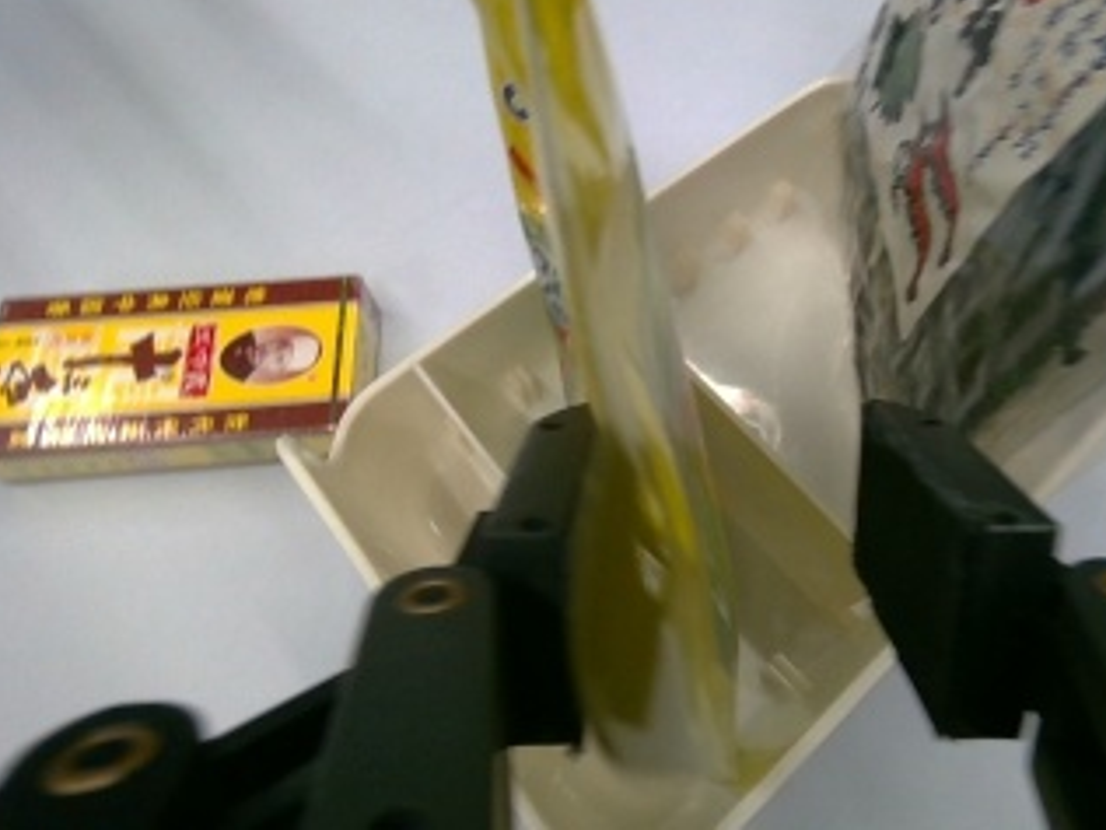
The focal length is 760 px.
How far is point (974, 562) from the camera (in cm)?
7.0
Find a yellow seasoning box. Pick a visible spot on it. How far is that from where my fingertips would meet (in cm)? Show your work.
Where the fingertips would meet: pixel (727, 454), depth ≈ 11.2 cm
Yellow seasoning box: pixel (134, 379), depth ≈ 24.7 cm
Forward = object depth - fingertip depth = 24.7 - 11.2 = 13.5 cm
Right of the fingertips ≈ -18.3 cm
Down from the fingertips ≈ -1.6 cm
Distance = √(forward² + right² + down²) = √(13.5² + (-18.3)² + (-1.6)²) = 22.8 cm
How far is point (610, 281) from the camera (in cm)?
9.5
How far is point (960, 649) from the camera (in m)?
0.073
